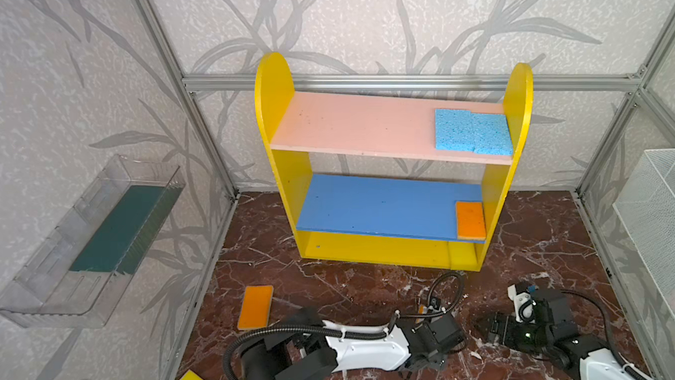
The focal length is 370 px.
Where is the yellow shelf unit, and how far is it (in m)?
(420, 181), 1.236 m
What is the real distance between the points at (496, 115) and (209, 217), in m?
0.90
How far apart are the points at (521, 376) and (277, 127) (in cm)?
78.7
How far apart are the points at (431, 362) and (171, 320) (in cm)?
67.3
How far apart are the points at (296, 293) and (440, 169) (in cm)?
60.7
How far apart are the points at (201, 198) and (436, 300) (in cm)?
76.5
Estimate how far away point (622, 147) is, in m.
1.09
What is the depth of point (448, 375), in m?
0.86
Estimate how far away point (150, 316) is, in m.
0.88
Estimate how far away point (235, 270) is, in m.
1.04
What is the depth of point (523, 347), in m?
0.76
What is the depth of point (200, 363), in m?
0.88
